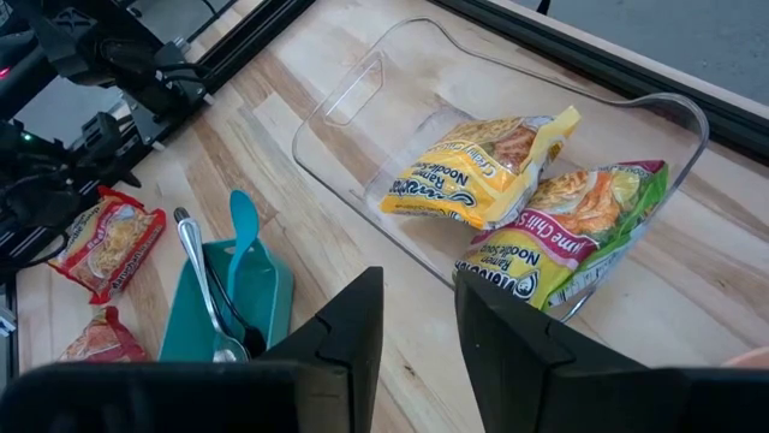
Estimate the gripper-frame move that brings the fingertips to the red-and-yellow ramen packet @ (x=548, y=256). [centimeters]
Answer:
right by 8.4 centimeters, down by 4.4 centimeters, forward by 10.7 centimeters
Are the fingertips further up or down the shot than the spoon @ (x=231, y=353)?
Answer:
up
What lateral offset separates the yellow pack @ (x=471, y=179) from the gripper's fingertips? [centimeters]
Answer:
right by 5.2 centimeters
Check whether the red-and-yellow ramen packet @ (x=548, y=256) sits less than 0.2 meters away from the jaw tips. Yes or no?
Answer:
yes
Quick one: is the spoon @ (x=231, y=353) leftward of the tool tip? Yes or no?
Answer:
yes
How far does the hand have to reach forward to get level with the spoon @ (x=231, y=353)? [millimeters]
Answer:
202 millimeters
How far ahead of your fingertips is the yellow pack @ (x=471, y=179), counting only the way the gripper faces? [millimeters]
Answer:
176 millimeters
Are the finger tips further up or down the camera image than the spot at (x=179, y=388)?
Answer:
up
